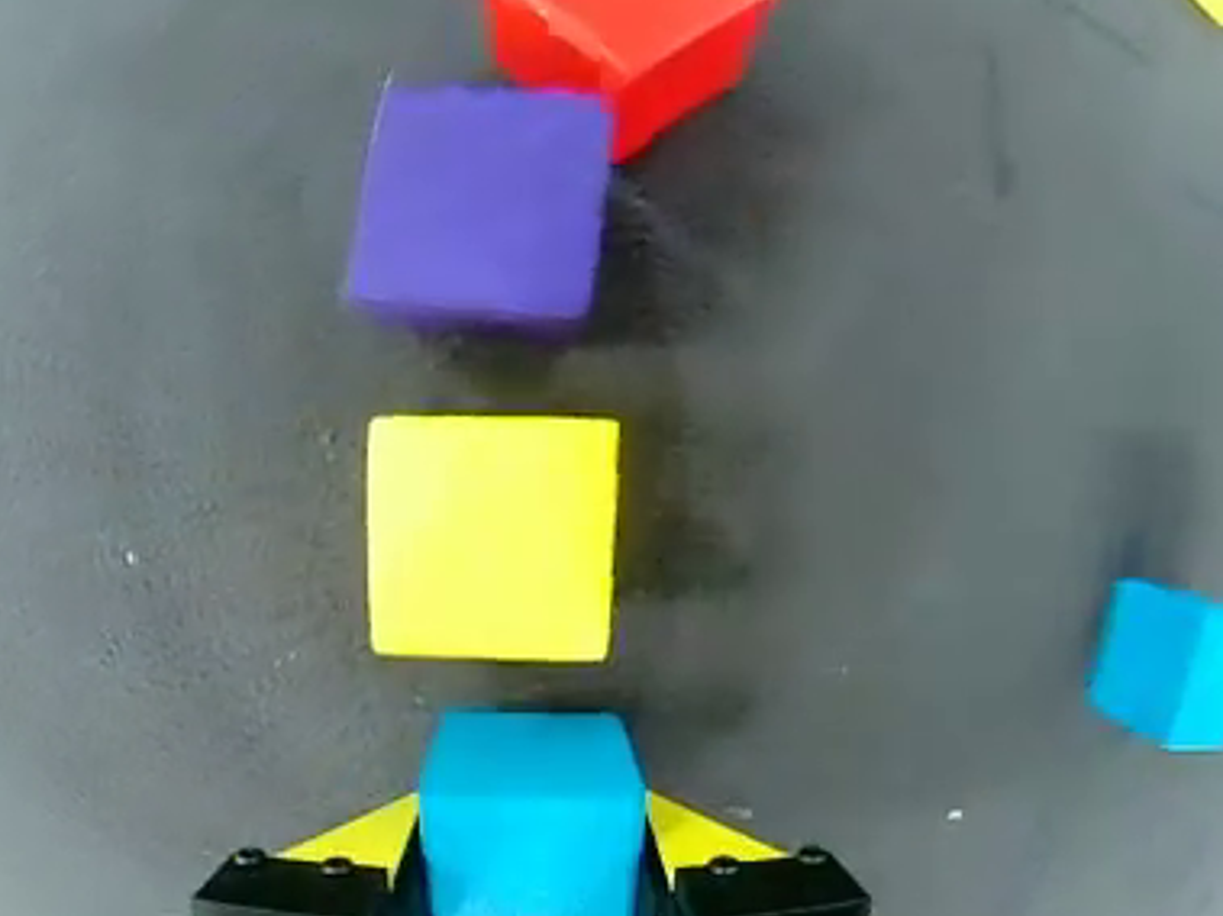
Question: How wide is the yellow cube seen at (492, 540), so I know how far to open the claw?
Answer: 3.0 cm.

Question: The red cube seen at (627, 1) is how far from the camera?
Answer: 6.7 cm.

